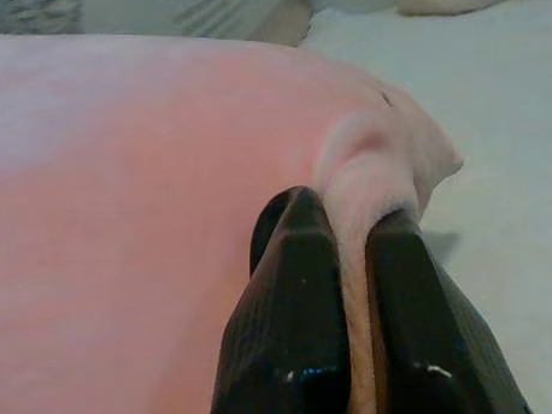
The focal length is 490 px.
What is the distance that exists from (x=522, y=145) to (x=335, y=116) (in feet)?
1.509

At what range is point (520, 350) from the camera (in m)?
0.302

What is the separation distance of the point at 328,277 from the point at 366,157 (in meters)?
0.039

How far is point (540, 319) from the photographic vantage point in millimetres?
319

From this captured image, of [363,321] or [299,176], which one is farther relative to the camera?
[299,176]

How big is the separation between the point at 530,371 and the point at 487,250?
11.0cm

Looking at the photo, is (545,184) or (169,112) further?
(545,184)

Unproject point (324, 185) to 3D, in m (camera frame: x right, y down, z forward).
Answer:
(0.009, -0.004, 0.093)

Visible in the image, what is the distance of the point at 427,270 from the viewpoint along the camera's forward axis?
6.8 cm

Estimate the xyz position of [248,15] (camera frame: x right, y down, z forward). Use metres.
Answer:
(-0.052, -0.362, 0.914)

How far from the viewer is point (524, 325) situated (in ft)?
1.038

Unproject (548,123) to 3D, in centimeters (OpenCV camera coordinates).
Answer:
(30.3, -9.3, 53.2)

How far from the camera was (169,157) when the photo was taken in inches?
5.19

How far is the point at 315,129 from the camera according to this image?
11.8cm

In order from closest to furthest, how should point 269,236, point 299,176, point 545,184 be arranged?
point 269,236 → point 299,176 → point 545,184

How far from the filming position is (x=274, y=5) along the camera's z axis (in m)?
1.045

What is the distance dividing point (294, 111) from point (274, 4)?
100.6cm

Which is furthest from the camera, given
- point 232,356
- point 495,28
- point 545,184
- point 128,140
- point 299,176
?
point 495,28

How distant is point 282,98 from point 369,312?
0.269 feet

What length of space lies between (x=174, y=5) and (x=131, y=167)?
629mm

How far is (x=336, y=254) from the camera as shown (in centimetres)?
7.0

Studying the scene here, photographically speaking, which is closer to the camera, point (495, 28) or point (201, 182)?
point (201, 182)

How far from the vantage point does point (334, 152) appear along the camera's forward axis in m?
0.102
